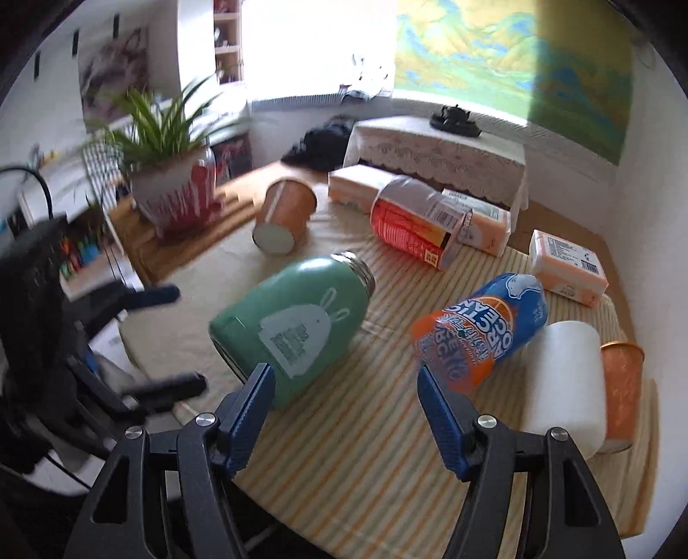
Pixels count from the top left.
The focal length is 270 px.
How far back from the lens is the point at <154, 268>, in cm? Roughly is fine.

35 centimeters

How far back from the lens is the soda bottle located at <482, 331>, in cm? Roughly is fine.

16 centimeters

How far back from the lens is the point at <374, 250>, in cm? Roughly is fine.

32 centimeters

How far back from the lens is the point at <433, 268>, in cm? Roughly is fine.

30 centimeters

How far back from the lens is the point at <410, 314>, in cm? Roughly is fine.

25 centimeters

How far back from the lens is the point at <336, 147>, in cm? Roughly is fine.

123 centimeters

